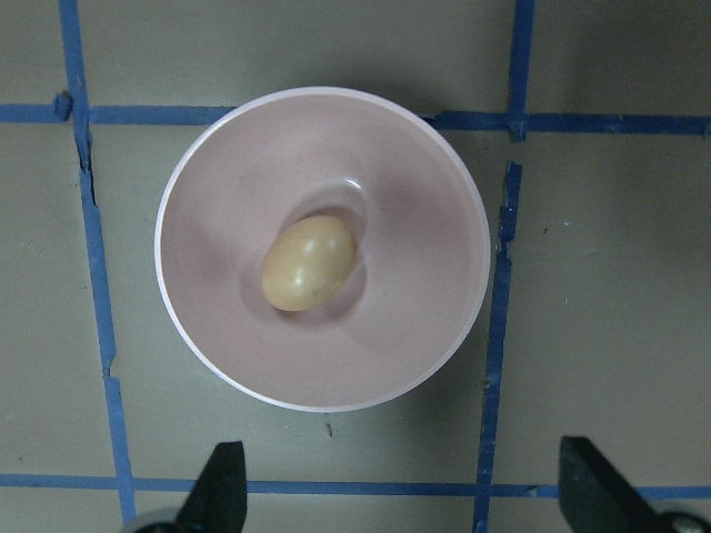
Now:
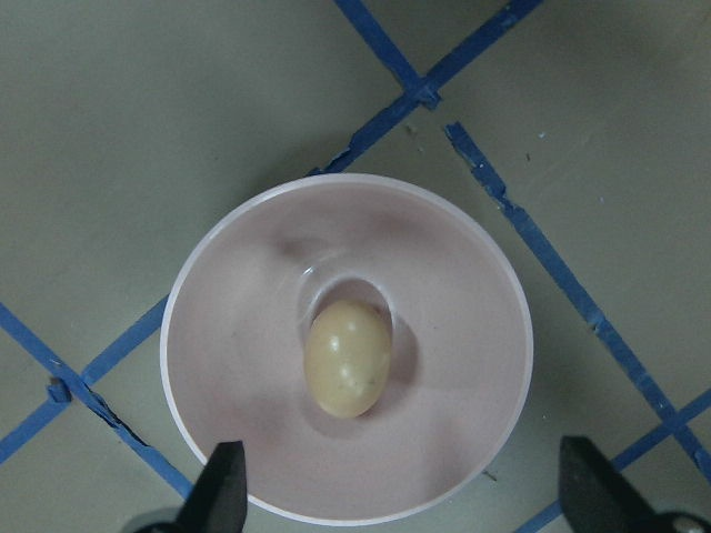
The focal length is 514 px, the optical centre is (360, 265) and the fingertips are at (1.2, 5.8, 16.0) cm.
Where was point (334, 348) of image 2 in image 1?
[308, 248]
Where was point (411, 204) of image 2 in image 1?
[451, 194]
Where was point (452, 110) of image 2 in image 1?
[524, 154]
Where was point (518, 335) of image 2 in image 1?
[443, 343]
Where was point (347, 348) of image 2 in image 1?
[317, 255]
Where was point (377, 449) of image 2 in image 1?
[275, 343]
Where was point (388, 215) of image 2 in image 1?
[423, 188]
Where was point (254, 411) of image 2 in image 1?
[211, 245]
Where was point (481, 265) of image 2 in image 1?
[460, 275]
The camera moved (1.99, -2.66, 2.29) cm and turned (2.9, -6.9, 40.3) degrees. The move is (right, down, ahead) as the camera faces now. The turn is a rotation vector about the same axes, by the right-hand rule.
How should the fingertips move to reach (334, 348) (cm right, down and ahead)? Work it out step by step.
Match in image 1: (308, 248)
Lens distortion: small
Corrected for the turn = (308, 248) rotated by (-2.9, 6.9, -40.3) degrees = (375, 289)
Parallax in y = 289 - 348 = -59 px
Pixels from centre = 289 - 265 = 24 px
Depth = (focal length · move down - pixels from centre · move ahead) / parallax = (514 · (-2.66) - 24 · 2.29) / (-59) = (-1367.24 - 54.96) / (-59) = -1422.2 / (-59) = 24.1 cm
Right of the camera = (x - centre x) · depth / focal length = (334 - 360) · 24.1 / 514 = -1.2 cm
Down from the camera = (y - centre y) · depth / focal length = (348 - 265) · 24.1 / 514 = 3.9 cm
From the fingertips = (right, down, depth) - fingertips = (-1.2, 3.9, 24.1) - (1.2, 5.8, 16.0) = (-2.4, -1.9, 8.1) cm
Between the fingers? no
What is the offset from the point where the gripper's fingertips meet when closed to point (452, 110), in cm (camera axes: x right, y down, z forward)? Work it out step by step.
Match in image 1: (524, 154)
Lens distortion: small
Corrected for the turn = (524, 154) rotated by (-2.9, 6.9, -40.3) degrees = (481, 74)
Parallax in y = 74 - 110 = -36 px
Pixels from centre = 74 - 265 = -191 px
Depth = (focal length · move down - pixels from centre · move ahead) / parallax = (514 · (-2.66) - (-191) · 2.29) / (-36) = (-1367.24 - (-437.39)) / (-36) = -929.85 / (-36) = 25.8 cm
Right of the camera = (x - centre x) · depth / focal length = (452 - 360) · 25.8 / 514 = 4.6 cm
Down from the camera = (y - centre y) · depth / focal length = (110 - 265) · 25.8 / 514 = -7.8 cm
From the fingertips = (right, down, depth) - fingertips = (4.6, -7.8, 25.8) - (1.2, 5.8, 16.0) = (3.4, -13.6, 9.8) cm
Between the fingers? no
